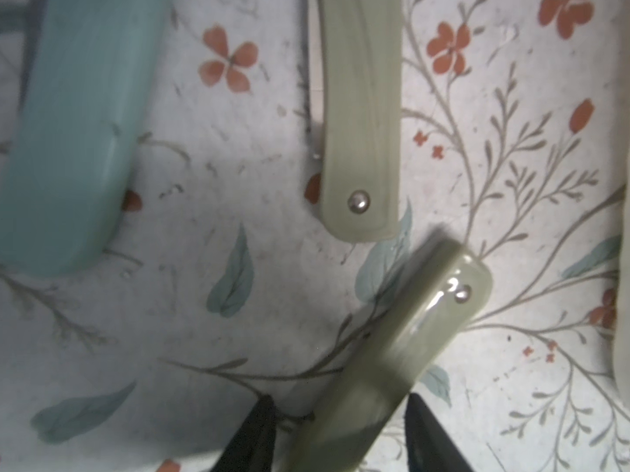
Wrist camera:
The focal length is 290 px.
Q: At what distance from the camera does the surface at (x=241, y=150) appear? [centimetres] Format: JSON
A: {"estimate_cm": 8}
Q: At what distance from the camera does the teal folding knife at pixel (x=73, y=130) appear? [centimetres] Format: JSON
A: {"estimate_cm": 7}
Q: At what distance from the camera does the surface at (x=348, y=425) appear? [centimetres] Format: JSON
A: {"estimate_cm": 9}
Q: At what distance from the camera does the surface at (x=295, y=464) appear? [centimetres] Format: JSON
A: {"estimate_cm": 9}
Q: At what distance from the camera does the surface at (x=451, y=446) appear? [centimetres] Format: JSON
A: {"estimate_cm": 7}
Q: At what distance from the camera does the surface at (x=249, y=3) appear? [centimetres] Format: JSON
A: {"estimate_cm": 7}
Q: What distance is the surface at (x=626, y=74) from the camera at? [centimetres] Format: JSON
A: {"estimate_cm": 8}
